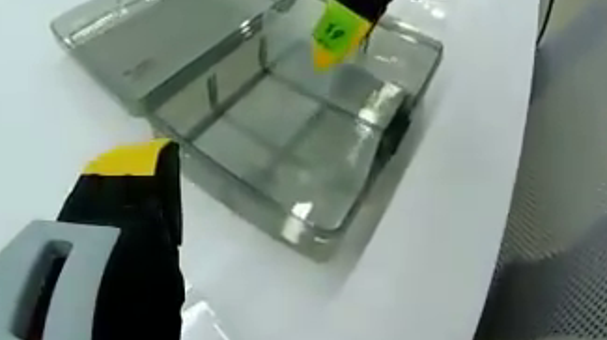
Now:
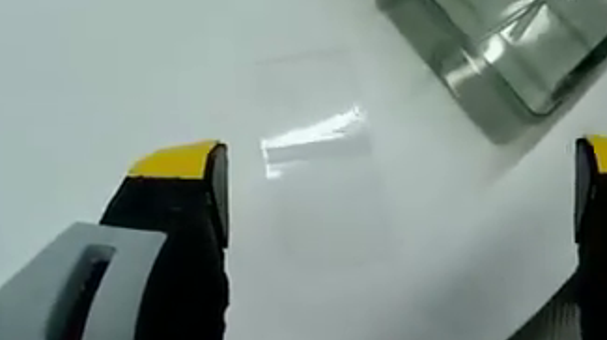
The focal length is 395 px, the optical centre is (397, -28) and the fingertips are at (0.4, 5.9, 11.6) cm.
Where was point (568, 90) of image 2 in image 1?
[369, 189]
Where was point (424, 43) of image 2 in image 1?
[213, 188]
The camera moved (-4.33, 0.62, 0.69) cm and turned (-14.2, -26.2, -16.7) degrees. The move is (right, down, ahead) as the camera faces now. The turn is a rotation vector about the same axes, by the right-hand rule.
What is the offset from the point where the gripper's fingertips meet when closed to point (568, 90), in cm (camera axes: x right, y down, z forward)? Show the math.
Same point in image 1: (369, 189)
Lens distortion: too large to triangulate
Depth ≈ 16.4 cm
Right of the camera ≈ 7.9 cm
Down from the camera ≈ 5.5 cm
From the fingertips = (right, down, depth) - fingertips = (7.9, 5.5, 16.4) - (0.4, 5.9, 11.6) = (7.5, -0.4, 4.8) cm
Would closing now pinch that exact spot? no
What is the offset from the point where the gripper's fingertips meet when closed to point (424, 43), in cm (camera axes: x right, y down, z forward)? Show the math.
Same point in image 1: (213, 188)
Lens distortion: too large to triangulate
Depth ≈ 20.2 cm
Right of the camera = (x - centre x) · depth / focal length = (424 - 397) · 20.2 / 395 = 1.4 cm
Down from the camera = (y - centre y) · depth / focal length = (43 - (-28)) · 20.2 / 395 = 3.6 cm
From the fingertips = (right, down, depth) - fingertips = (1.4, 3.6, 20.2) - (0.4, 5.9, 11.6) = (1.0, -2.3, 8.6) cm
Would closing now pinch that exact spot? no
